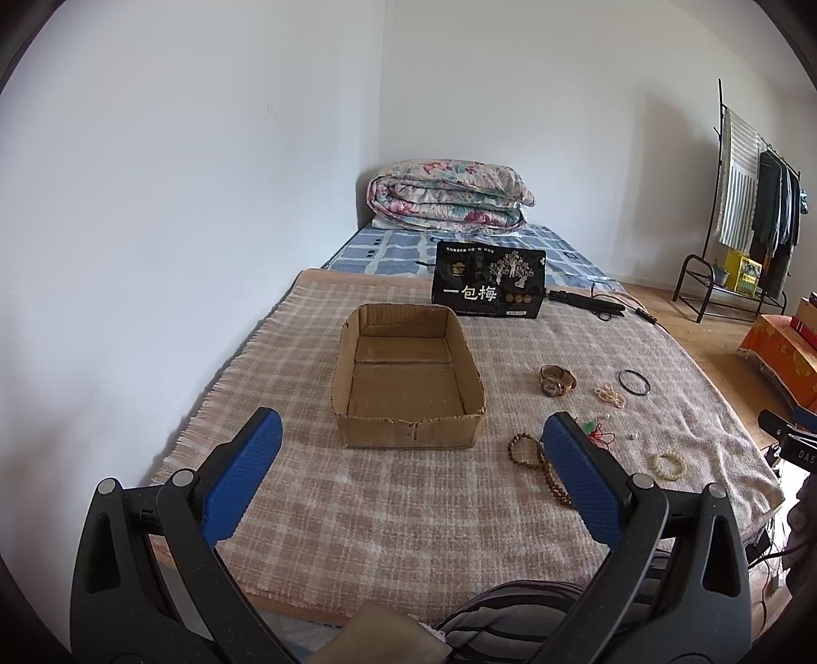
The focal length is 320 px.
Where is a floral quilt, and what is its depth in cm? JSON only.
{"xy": [443, 194], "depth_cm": 129.1}
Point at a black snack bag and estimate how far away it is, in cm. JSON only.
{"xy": [478, 280], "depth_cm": 62.5}
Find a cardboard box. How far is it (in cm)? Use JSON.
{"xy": [407, 383], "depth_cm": 45.0}
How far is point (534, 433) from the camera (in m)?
0.37
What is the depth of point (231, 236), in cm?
46.5
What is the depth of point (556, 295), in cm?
73.4
